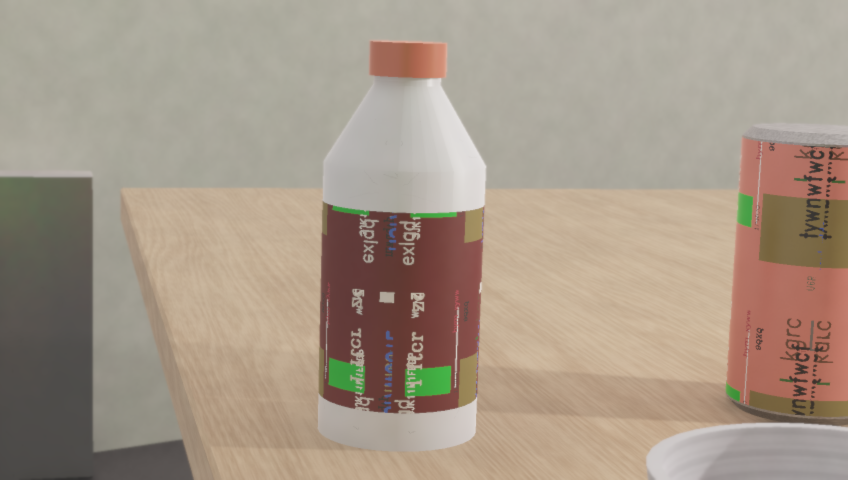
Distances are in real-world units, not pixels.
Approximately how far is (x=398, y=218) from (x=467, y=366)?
0.067 meters

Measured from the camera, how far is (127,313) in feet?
10.343

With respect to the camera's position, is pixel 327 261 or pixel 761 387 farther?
pixel 761 387

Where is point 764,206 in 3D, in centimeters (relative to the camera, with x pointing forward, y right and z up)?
(61.4, 14.1, 1.4)

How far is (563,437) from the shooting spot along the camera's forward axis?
23.18 inches

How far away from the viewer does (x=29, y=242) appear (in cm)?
287.9

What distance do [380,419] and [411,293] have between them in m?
0.050

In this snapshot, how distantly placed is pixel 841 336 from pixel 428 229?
185 mm

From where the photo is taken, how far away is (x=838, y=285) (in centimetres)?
60.5

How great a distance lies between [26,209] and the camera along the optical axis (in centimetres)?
286.8

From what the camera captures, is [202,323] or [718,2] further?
[718,2]

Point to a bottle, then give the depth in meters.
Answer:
[401, 263], 0.551 meters

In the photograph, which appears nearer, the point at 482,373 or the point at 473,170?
the point at 473,170

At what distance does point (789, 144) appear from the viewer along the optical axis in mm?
603

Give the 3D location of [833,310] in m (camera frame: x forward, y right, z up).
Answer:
(0.606, 0.168, -0.029)

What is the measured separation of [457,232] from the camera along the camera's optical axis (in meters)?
0.558

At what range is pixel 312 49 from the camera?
10.879 ft

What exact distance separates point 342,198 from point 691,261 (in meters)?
0.520
